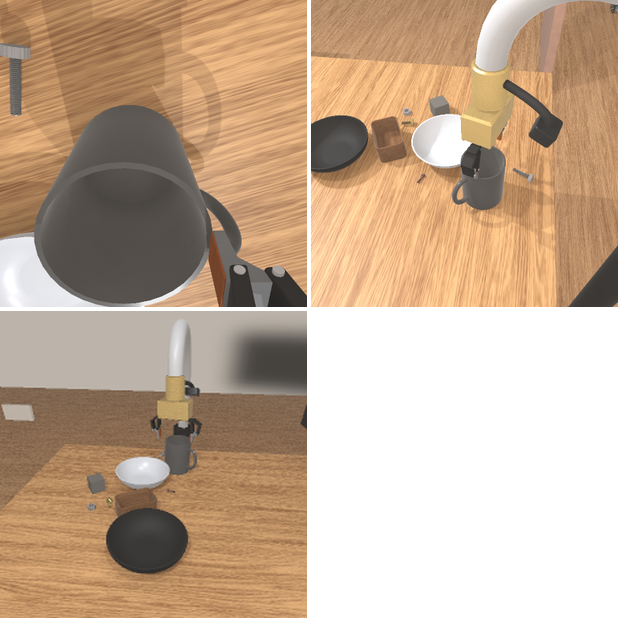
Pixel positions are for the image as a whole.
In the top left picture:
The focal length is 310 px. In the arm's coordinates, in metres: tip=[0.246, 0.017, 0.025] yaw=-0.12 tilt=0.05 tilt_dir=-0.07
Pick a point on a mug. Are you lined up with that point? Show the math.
Mug: pixel (128, 214)
Where the gripper would land: (115, 158)
Offset right in the image: about 0.010 m
Offset up in the image: about -0.041 m
Image right, in the arm's axes = (cos(yaw), sin(yaw)) = (cos(-0.12), sin(-0.12)) = (0.993, -0.120)
Image up, in the arm's axes = (-sin(yaw), cos(yaw)) = (0.120, 0.993)
Move = offset right * image right + offset up * image up = 0.010 * (0.993, -0.120) + (-0.041) * (0.120, 0.993) = (0.005, -0.042) m
Target = tip + move = (0.246, 0.017) + (0.005, -0.042) = (0.251, -0.025) m
Length of the move = sqrt(0.005^2 + (-0.042)^2) = 0.042 m
Lined up (within 0.02 m)? 0.042 >= 0.02, so no
